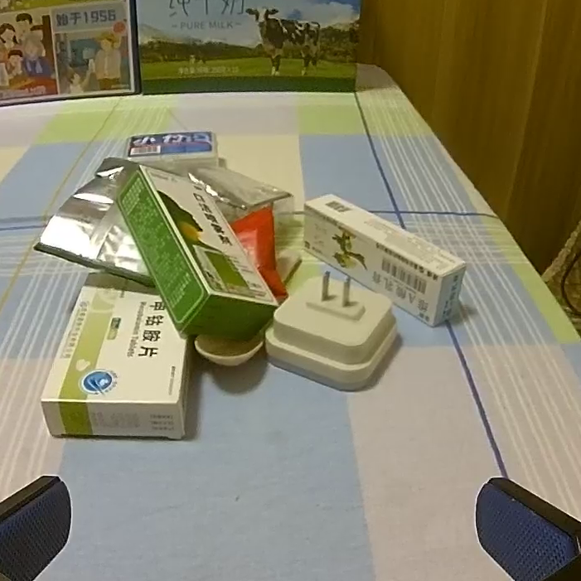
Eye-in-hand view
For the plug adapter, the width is 0.07 metres.
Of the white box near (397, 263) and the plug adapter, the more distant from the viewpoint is the white box.
